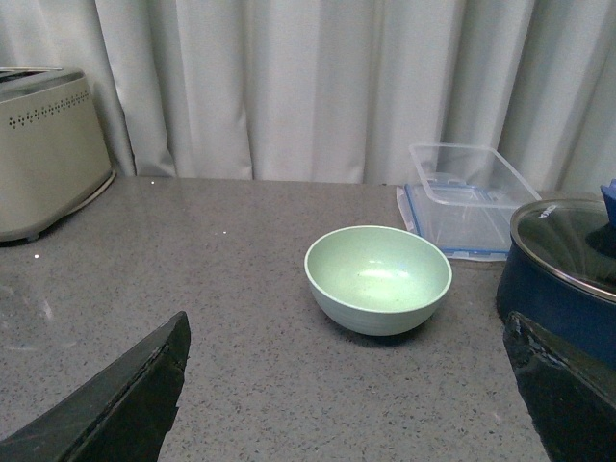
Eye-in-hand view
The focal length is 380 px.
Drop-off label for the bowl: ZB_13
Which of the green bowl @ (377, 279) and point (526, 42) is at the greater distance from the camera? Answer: point (526, 42)
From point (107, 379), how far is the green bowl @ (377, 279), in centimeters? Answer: 35.9 cm
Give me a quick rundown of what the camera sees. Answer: A speckled grey-brown countertop against white panelling, with a pale green bowl sitting near the middle. To the right are a clear plastic container on something flat and blue, and a dark blue pot with a lid, while part of a beige appliance shows at the left. Two dark textured gripper fingers come in from the lower corners.
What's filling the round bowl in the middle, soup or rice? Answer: Neither, the bowl in the middle looks empty.
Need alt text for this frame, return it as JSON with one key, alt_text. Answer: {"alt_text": "Wrist camera view of a pale green bowl on a speckled countertop, with a lidded dark blue pot and a clear plastic container to the right"}
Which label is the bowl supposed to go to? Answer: The bowl goes to ZB_13.
